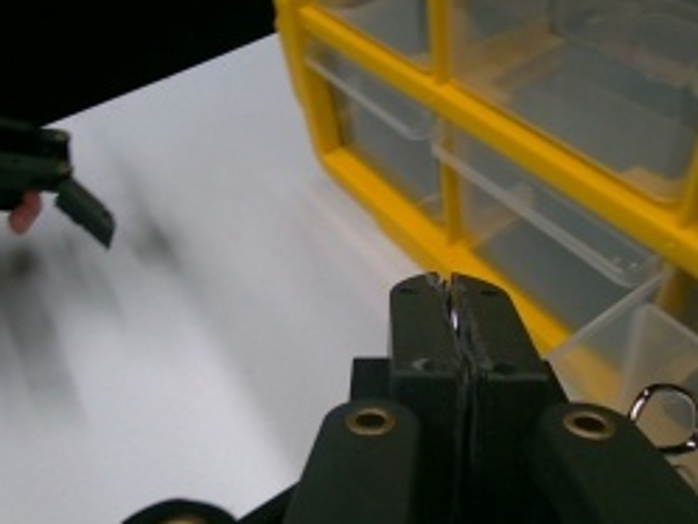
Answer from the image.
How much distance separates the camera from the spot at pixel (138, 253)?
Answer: 40.3 cm
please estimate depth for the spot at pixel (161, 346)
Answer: 34.6 cm
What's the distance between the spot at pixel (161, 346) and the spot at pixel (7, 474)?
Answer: 9.5 cm
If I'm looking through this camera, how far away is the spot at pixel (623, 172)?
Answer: 19.4 cm
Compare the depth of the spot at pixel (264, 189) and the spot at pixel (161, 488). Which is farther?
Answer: the spot at pixel (264, 189)
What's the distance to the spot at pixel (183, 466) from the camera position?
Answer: 29.1 cm
